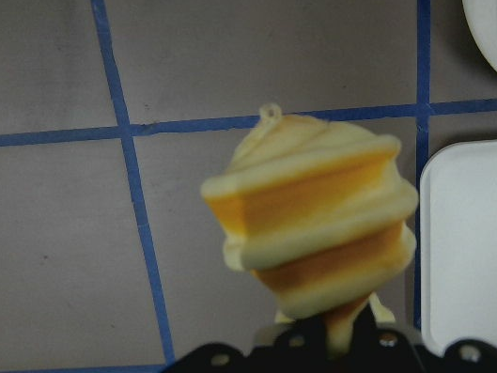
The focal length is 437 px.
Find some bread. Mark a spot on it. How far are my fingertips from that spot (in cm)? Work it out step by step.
Where the fingertips would meet: pixel (328, 304), depth ≈ 16.0 cm
Bread: pixel (314, 212), depth ≈ 11.3 cm
Ahead = object depth − fingertip depth = 11.3 − 16.0 = -4.7 cm
Right of the fingertips ≈ -0.7 cm
Down from the fingertips ≈ -4.1 cm
Distance = √(ahead² + right² + down²) = √((-4.7)² + (-0.7)² + (-4.1)²) = 6.3 cm
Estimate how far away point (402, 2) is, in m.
0.32
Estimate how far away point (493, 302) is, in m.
0.40
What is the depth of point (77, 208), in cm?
37.3
